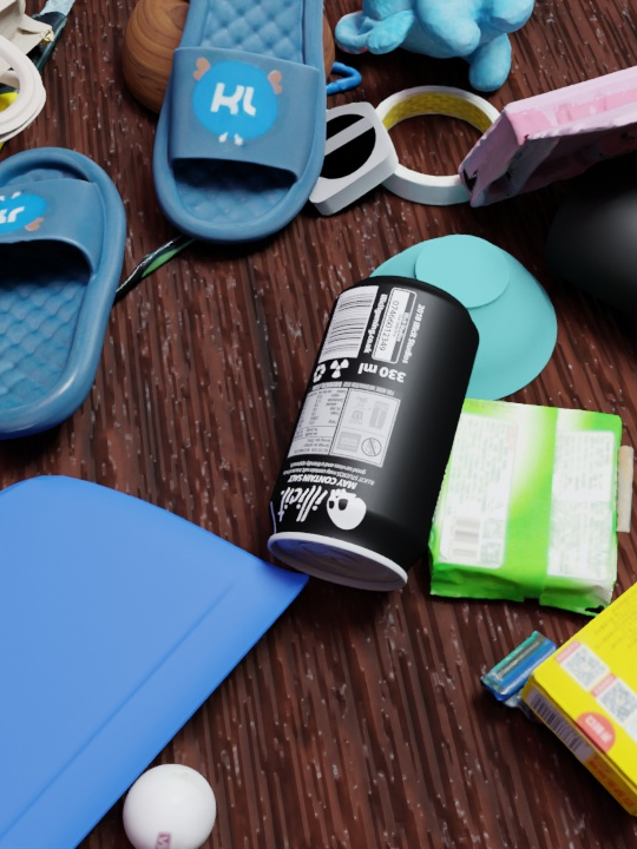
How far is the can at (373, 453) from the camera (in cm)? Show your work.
Edges: (417, 280), (336, 584)
Physical size: about 16.0 cm
Apparent size = sqrt((417 - 336)^2 + (584 - 280)^2) = 315 px
Focal length: about 1080 px
Distance = focal length * physical size / apparent size = 1080 * 16.0 / 315 = 54.9 cm
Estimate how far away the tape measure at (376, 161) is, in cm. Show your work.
Edges: (337, 106), (337, 213)
Physical size: about 6.8 cm
Apparent size = 213 - 106 = 107 px
Distance = focal length * physical size / apparent size = 1080 * 6.8 / 107 = 68.6 cm
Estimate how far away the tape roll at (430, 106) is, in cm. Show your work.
Edges: (377, 114), (499, 114)
Physical size: about 8.1 cm
Apparent size = 499 - 377 = 122 px
Distance = focal length * physical size / apparent size = 1080 * 8.1 / 122 = 71.7 cm
